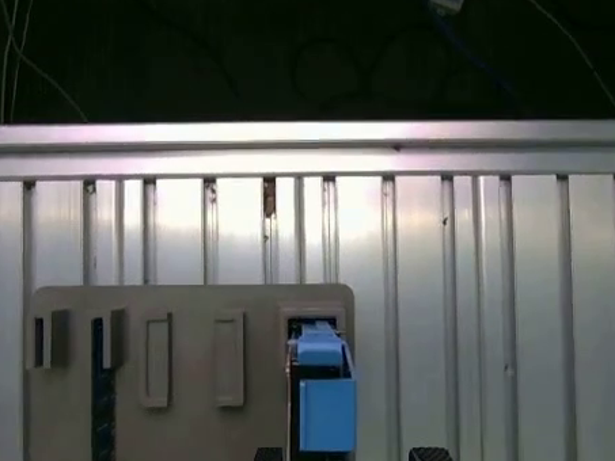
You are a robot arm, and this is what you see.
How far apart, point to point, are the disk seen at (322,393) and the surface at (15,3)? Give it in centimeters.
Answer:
137 centimeters
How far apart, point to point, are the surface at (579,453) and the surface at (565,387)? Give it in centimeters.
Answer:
4 centimeters
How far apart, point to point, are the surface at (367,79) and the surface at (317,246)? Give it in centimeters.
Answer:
95 centimeters
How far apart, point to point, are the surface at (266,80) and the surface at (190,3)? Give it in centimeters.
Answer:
25 centimeters
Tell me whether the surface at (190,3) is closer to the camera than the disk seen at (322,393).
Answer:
no
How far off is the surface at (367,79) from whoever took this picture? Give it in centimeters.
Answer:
123 centimeters
